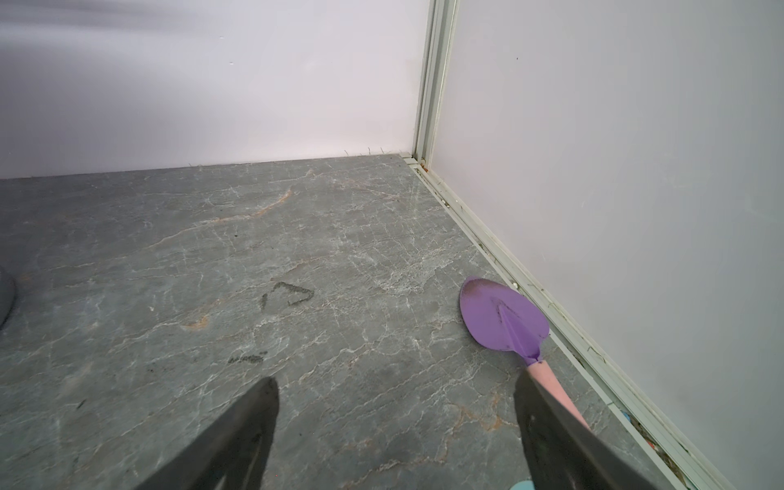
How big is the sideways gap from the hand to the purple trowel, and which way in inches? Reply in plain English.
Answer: Maybe 4 in to the right.
